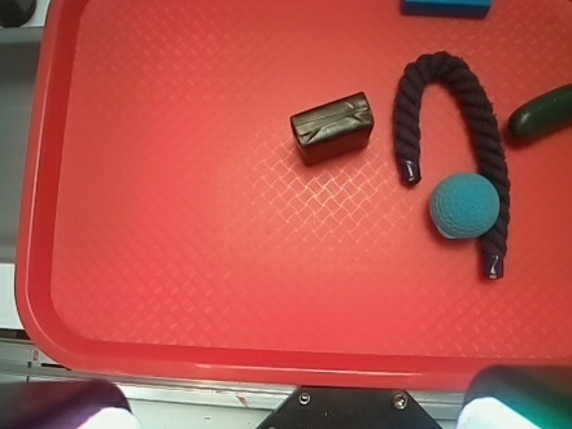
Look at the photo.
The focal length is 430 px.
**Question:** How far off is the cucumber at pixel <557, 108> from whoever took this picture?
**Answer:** It's about 278 millimetres away.

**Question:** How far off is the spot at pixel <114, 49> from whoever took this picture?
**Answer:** It's about 316 millimetres away.

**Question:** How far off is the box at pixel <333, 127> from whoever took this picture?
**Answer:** It's about 262 millimetres away.

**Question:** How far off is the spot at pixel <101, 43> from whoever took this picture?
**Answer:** It's about 317 millimetres away.

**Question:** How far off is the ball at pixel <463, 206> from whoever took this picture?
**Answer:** It's about 255 millimetres away.

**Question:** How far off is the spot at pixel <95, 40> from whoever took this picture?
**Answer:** It's about 318 millimetres away.

